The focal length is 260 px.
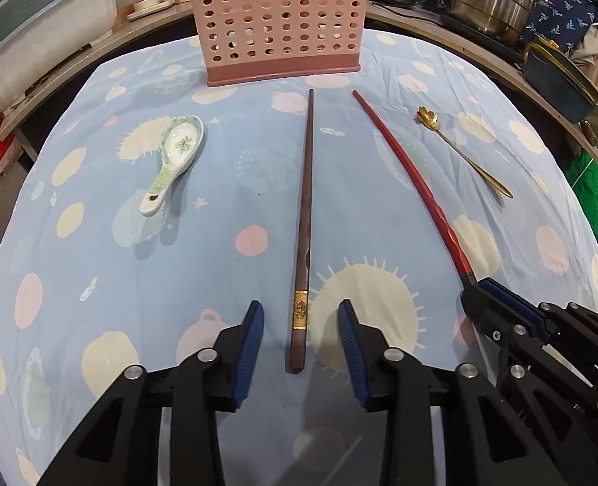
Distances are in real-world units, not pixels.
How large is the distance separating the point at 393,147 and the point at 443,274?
10.7 centimetres

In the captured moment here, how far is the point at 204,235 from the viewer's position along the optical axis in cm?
14.6

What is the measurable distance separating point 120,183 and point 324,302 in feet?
0.592

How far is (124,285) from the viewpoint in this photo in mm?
128

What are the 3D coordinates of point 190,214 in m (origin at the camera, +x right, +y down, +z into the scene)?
(-0.070, -0.018, 0.153)

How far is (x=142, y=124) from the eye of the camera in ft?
0.674

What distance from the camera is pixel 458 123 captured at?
20.6 cm

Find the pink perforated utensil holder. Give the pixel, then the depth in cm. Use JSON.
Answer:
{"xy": [280, 23], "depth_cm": 18.7}

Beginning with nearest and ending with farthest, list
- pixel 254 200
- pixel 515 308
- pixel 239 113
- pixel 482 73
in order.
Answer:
pixel 515 308 < pixel 254 200 < pixel 239 113 < pixel 482 73

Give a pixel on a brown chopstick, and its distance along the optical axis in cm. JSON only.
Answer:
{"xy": [303, 227], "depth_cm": 14.7}

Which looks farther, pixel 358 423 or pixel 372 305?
pixel 372 305

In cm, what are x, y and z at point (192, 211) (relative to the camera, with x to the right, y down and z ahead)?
(-6.9, -2.0, 15.4)

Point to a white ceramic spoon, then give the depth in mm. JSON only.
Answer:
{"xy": [172, 161], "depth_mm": 171}

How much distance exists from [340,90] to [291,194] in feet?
0.489

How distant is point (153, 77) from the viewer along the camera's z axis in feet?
0.851

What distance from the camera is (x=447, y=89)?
0.804ft

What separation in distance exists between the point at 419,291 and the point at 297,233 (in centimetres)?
7.8

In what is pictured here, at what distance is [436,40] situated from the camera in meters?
0.384

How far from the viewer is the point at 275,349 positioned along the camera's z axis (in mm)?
116

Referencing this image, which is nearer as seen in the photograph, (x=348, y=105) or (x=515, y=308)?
(x=515, y=308)
